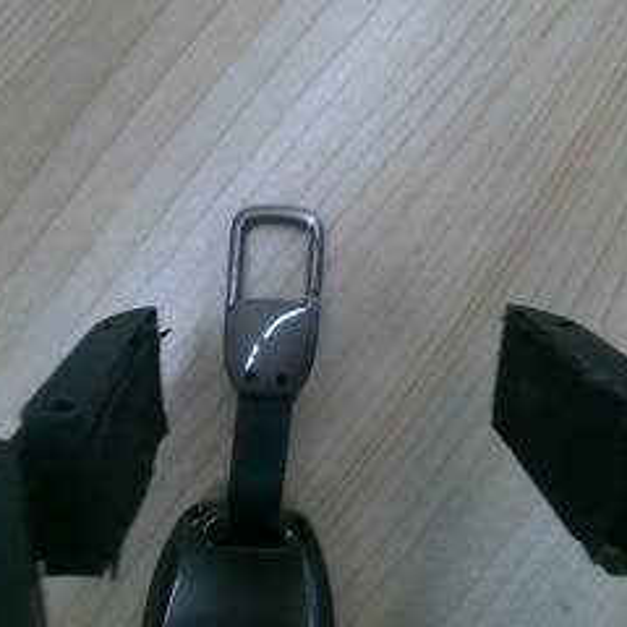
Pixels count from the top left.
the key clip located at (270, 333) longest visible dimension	4.3 centimeters.
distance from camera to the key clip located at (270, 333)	11.9 centimeters.
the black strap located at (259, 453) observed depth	11.8 centimeters.
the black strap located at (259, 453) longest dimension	3.1 centimeters.
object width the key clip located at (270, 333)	2.0 centimeters.
